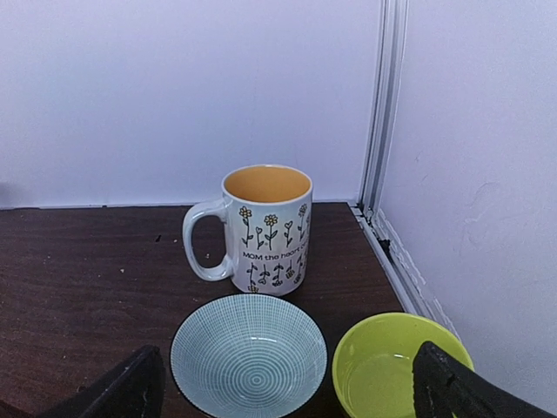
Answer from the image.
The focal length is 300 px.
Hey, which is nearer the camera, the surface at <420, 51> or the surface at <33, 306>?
The surface at <33, 306>
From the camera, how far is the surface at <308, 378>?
18.3 centimeters
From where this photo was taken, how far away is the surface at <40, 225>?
39.4 centimeters
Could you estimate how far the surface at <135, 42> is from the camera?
36.7 centimeters
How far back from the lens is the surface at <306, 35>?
39.3 centimeters
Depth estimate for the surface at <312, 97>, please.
44.1 centimeters
